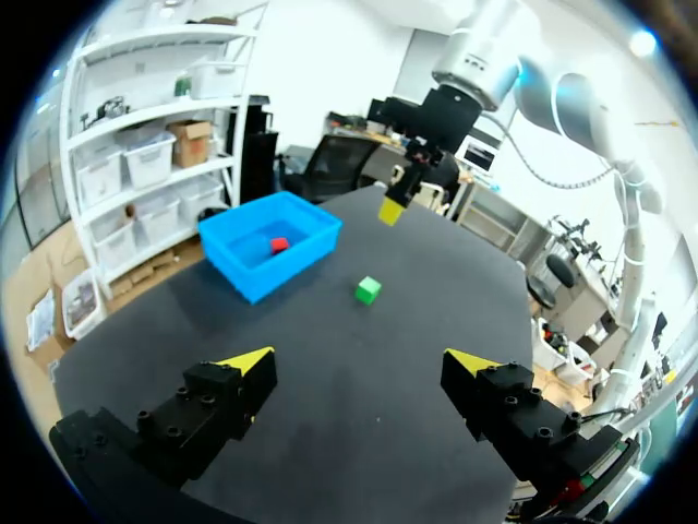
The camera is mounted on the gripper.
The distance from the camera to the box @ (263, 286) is 33 cm.
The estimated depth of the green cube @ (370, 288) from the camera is 39 cm.
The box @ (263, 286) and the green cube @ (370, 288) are 18 cm apart.
